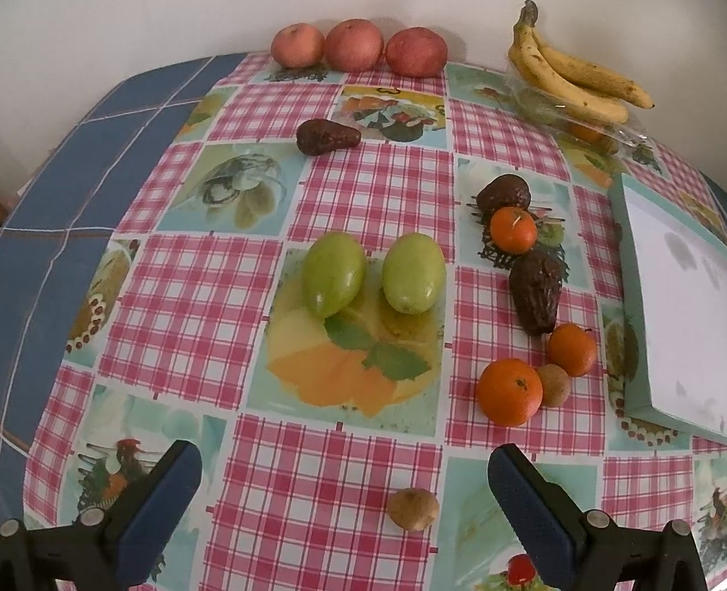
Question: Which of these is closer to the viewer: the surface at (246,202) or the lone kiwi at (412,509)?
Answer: lone kiwi at (412,509)

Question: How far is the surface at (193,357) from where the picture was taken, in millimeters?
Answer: 203

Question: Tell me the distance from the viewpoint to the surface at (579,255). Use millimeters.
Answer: 254

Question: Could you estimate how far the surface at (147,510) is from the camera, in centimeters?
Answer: 5.8

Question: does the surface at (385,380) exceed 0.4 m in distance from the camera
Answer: no

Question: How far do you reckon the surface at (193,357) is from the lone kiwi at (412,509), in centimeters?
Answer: 16.3

